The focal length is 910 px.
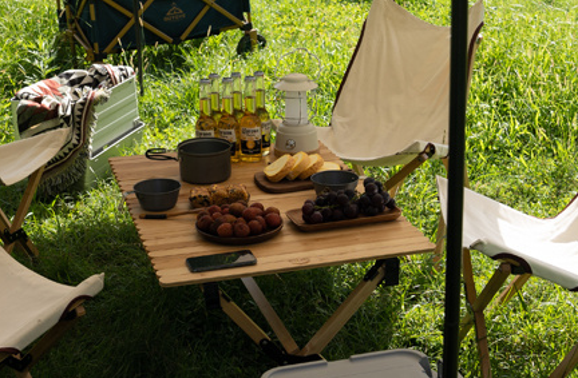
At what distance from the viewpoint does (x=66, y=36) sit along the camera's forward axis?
558 centimetres

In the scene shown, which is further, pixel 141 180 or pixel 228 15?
pixel 228 15

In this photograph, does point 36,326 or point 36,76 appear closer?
point 36,326

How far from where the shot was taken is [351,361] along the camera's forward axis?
2.49 meters

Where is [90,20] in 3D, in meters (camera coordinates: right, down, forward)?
(-1.16, -0.99, 5.24)

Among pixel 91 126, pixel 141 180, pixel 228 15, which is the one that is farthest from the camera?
pixel 228 15

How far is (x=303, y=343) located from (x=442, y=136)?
1159 millimetres

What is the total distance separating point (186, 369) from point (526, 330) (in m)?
1.20

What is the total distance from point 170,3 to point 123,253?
2214 millimetres

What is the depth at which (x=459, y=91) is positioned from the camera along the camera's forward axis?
3.68 feet

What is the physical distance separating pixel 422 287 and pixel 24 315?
153cm

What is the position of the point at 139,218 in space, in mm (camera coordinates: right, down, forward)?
(-494, 97, 3008)

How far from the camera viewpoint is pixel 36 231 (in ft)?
13.1

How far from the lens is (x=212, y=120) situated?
11.4ft

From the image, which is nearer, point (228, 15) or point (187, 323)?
point (187, 323)

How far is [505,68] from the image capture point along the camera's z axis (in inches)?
205

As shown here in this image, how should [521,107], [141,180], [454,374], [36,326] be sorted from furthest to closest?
1. [521,107]
2. [141,180]
3. [36,326]
4. [454,374]

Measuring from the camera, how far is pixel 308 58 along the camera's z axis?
5.65 metres

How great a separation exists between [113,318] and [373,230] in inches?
43.3

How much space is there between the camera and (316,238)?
9.33 ft

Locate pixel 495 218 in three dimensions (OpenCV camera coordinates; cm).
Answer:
(73, 10, 326)

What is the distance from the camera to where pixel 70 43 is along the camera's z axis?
18.3 feet

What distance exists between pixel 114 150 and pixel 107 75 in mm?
389
